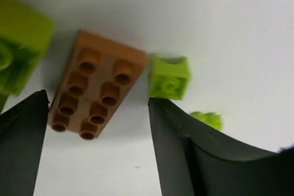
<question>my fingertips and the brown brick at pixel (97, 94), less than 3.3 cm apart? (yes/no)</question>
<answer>yes</answer>
